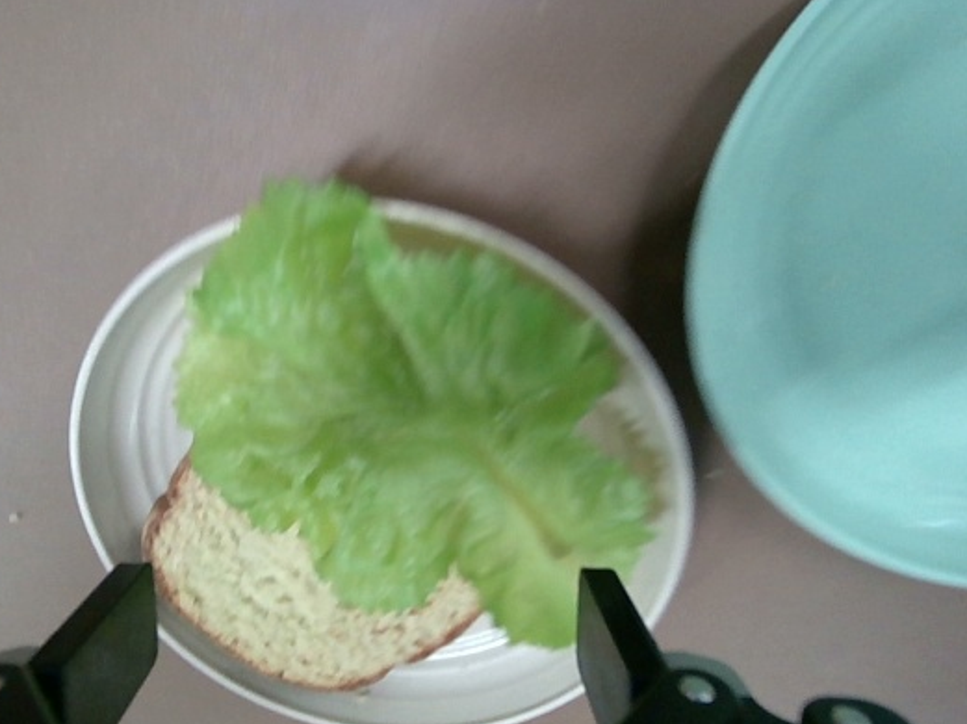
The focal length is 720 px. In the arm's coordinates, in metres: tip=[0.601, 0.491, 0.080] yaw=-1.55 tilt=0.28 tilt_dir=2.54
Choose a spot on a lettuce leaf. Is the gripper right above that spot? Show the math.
Lettuce leaf: pixel (401, 413)
Spot straight below the gripper: (403, 495)
Gap right in the picture: about -0.002 m
Gap up in the picture: about 0.022 m
Picture right, in the arm's axes = (cos(yaw), sin(yaw)) = (cos(-1.55), sin(-1.55)) = (0.021, -1.000)
Picture up, in the arm's axes = (-sin(yaw), cos(yaw)) = (1.000, 0.021)
Move = gap right * picture right + gap up * picture up = -0.002 * (0.021, -1.000) + 0.022 * (1.000, 0.021) = (0.022, 0.002) m
Target = tip + move = (0.601, 0.491) + (0.022, 0.002) = (0.623, 0.493) m
Length of the move = sqrt(0.022^2 + 0.002^2) = 0.022 m
Lined up (within 0.02 m)? 0.022 >= 0.02, so no
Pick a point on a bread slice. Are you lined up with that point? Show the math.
Bread slice: pixel (270, 591)
Spot straight below the gripper: (403, 495)
Gap right in the picture: about -0.050 m
Gap up in the picture: about -0.054 m
Picture right, in the arm's axes = (cos(yaw), sin(yaw)) = (cos(-1.55), sin(-1.55)) = (0.021, -1.000)
Picture up, in the arm's axes = (-sin(yaw), cos(yaw)) = (1.000, 0.021)
Move = gap right * picture right + gap up * picture up = -0.050 * (0.021, -1.000) + (-0.054) * (1.000, 0.021) = (-0.055, 0.049) m
Target = tip + move = (0.601, 0.491) + (-0.055, 0.049) = (0.546, 0.540) m
Length of the move = sqrt((-0.055)^2 + 0.049^2) = 0.074 m
Lined up (within 0.02 m)? 0.074 >= 0.02, so no
